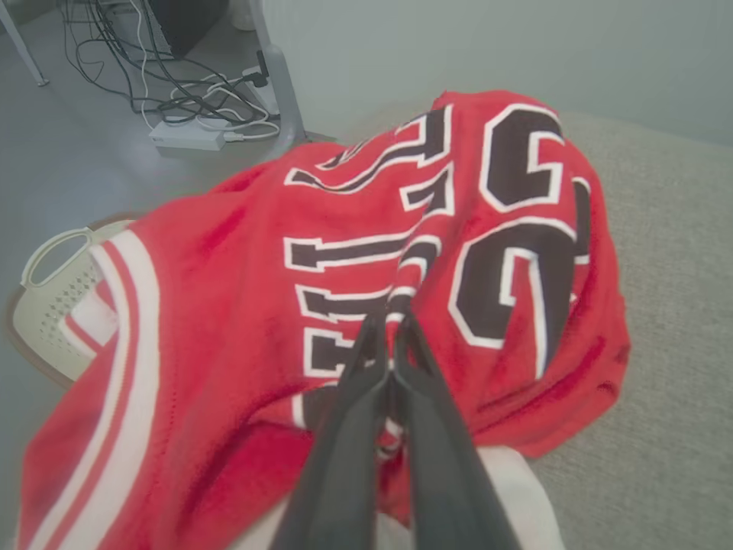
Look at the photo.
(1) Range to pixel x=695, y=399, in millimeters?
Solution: Roughly 131 millimeters.
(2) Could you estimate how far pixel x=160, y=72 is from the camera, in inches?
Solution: The camera is 47.5 inches from pixel x=160, y=72.
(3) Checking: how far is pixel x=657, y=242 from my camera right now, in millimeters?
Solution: I'd estimate 183 millimeters.
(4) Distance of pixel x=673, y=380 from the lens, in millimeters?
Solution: That's 137 millimeters.
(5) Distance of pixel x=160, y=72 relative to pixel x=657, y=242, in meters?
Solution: I'd say 1.424 meters.
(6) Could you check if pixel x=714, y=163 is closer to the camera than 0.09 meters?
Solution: Nope
